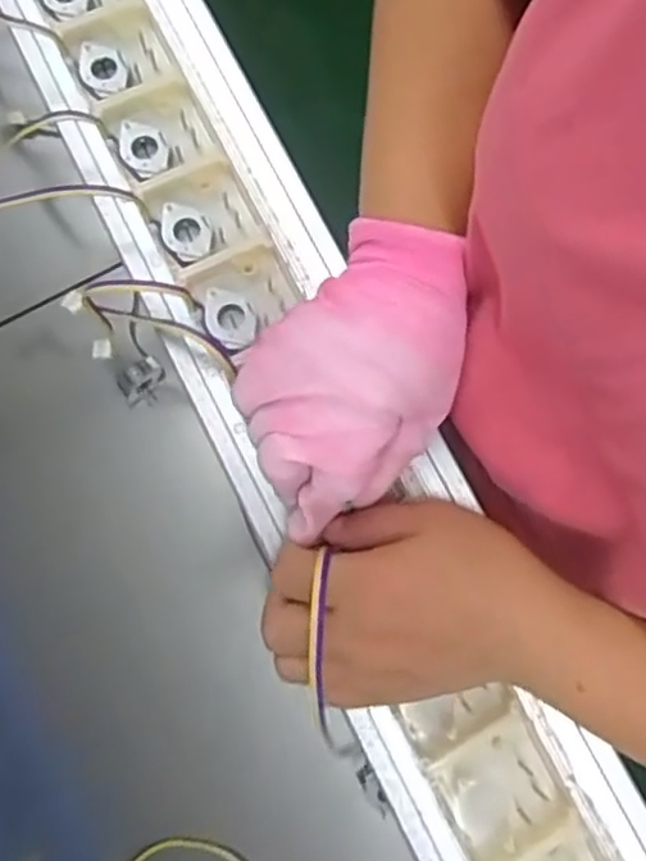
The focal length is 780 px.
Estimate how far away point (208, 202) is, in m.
0.387
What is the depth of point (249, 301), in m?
0.380
